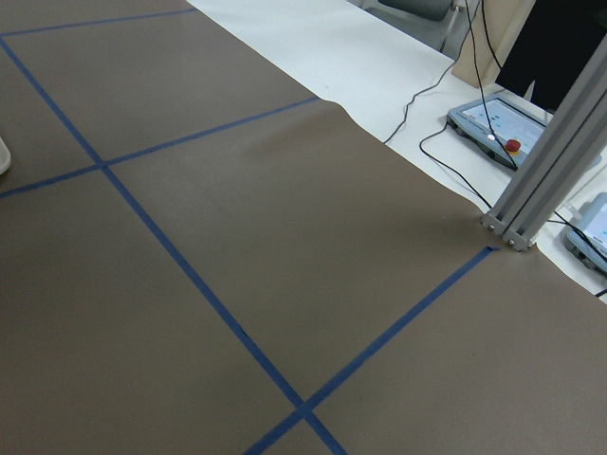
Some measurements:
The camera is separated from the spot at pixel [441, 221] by 0.616 meters.
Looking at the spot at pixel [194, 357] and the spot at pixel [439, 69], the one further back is the spot at pixel [439, 69].
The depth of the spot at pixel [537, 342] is 0.498 meters.
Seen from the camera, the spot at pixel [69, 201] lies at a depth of 0.521 meters.
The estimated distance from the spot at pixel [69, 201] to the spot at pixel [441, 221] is 0.481 meters.
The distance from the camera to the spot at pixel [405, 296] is 0.511 meters.
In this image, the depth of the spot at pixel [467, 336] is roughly 0.487 meters.
